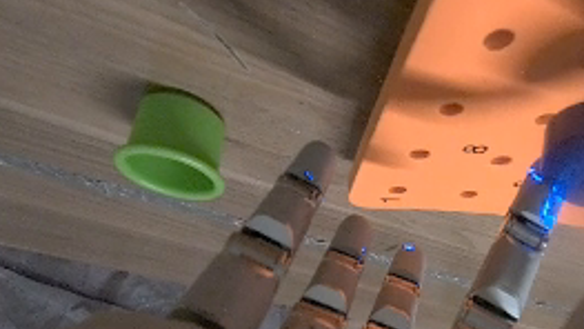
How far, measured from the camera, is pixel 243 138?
0.290 m

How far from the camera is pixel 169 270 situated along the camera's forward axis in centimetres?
56.3

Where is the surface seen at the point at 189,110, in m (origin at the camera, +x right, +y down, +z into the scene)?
(-0.044, -0.021, 0.259)

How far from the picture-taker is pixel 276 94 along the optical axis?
24.6cm

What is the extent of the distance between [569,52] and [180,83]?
171mm

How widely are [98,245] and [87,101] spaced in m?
0.266

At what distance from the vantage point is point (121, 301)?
601 millimetres

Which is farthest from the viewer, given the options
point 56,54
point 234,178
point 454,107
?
point 234,178

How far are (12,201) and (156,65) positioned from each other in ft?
0.867

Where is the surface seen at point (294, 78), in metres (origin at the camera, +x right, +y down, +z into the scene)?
(0.003, -0.033, 0.234)

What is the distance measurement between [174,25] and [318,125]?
7.5 cm

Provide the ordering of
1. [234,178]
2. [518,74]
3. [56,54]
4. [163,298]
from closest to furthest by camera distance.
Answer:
[518,74] < [56,54] < [234,178] < [163,298]

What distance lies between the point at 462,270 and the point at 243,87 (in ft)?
0.840

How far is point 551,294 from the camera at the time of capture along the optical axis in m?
0.424

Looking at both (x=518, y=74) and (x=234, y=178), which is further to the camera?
(x=234, y=178)

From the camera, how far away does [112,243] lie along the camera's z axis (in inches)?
19.98

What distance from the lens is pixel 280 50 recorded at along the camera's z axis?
22.0 cm

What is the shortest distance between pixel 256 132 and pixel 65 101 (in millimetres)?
95

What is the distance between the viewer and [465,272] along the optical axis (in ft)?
1.340

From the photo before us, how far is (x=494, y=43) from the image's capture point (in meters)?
0.172

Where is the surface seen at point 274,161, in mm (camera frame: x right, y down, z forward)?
(-8, 0, 305)

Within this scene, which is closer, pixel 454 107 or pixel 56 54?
pixel 454 107
